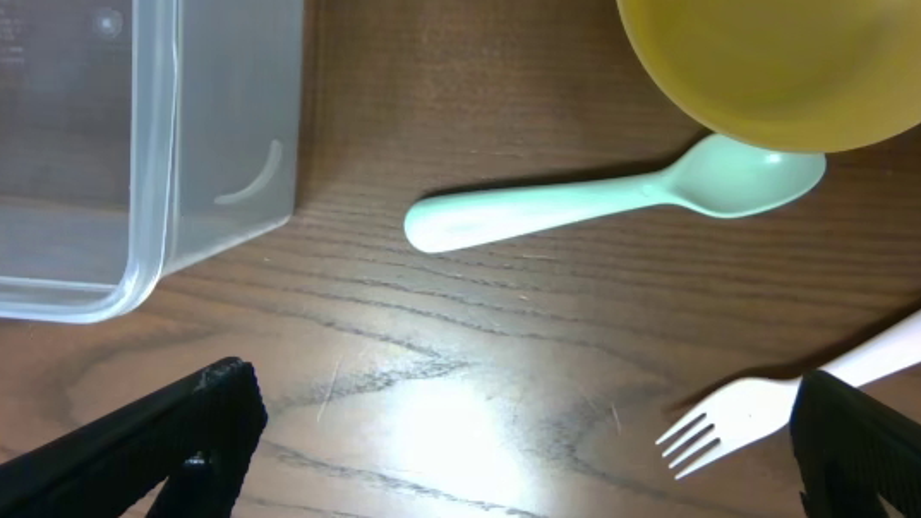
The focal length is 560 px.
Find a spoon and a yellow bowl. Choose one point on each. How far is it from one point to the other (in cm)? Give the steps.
Spoon: pixel (731, 180), depth ≈ 20.8 cm
Yellow bowl: pixel (818, 12), depth ≈ 20.5 cm
Offset in the image plane ≈ 7.0 cm
Depth offset = 20.8 − 20.5 = 0.3 cm
Straight-line distance = √(offset in the image plane² + depth offset²) = √(7.0² + 0.3²) = 7.0 cm
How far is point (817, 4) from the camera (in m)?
0.204
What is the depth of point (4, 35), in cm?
23.8
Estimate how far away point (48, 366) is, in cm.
25.4
